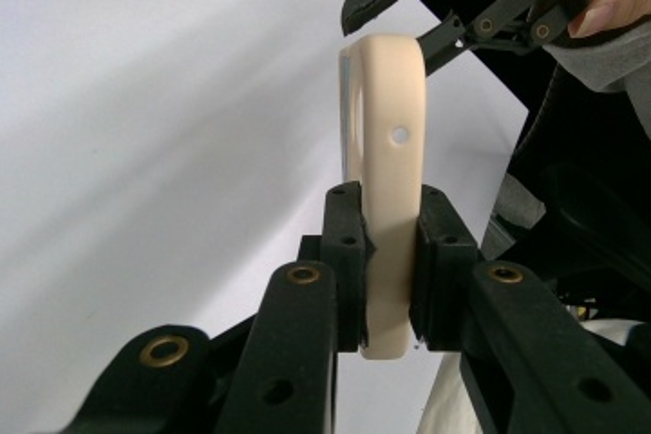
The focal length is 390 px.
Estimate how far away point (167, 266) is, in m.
0.211
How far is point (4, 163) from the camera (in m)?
0.189
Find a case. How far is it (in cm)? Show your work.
Pixel: (384, 181)
Edge pixels: (383, 35), (383, 358)
Size in the image = 358 - 35 = 323 px
Actual size ≈ 7.9 cm
Depth = focal length · actual size / size in the image = 390 · 7.9 / 323 = 9.5 cm
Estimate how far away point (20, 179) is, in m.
0.190
